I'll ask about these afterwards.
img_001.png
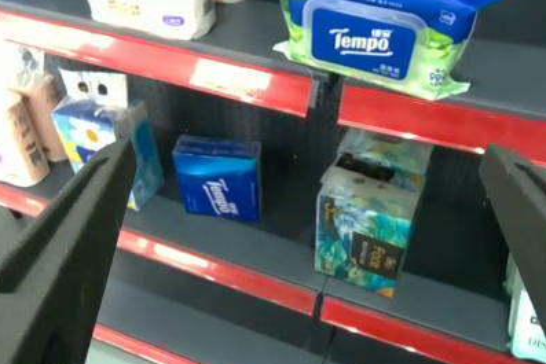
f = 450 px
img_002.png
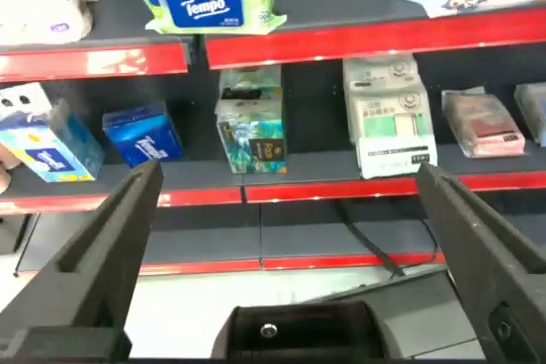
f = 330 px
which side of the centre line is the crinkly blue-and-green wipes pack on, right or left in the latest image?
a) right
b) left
b) left
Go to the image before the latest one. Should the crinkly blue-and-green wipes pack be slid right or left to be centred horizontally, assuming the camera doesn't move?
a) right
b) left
b) left
